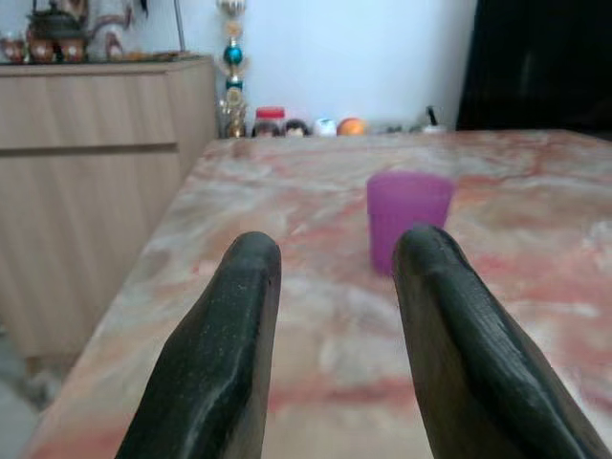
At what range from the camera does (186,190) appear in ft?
1.948

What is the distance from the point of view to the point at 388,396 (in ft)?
0.796

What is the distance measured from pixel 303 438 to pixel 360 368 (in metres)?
0.064

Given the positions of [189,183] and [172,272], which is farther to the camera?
[189,183]

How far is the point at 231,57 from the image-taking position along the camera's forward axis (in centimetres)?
133.8

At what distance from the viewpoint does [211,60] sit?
133.2 centimetres

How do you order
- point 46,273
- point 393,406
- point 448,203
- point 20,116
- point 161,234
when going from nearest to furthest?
point 393,406 < point 448,203 < point 161,234 < point 20,116 < point 46,273

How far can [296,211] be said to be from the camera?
0.511 m

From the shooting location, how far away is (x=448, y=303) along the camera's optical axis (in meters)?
0.070

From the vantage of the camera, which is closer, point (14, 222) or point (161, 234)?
point (161, 234)

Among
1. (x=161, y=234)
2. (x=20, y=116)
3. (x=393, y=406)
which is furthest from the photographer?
(x=20, y=116)

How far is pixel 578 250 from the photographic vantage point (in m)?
0.405

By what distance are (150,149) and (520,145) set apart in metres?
0.833

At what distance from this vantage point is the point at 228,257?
0.289 feet

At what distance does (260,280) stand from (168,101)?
894mm

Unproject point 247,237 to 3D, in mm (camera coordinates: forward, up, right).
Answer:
(102, -2, -16)

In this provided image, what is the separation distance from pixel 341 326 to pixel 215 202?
314 millimetres

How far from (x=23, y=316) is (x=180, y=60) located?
85.2 centimetres

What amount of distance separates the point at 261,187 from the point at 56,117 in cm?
58.5

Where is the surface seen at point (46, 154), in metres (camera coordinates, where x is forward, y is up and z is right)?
(0.899, 0.171, -0.610)

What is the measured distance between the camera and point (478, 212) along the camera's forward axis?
497mm

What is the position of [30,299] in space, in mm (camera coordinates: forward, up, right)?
(1087, -201, -783)

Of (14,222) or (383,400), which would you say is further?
(14,222)
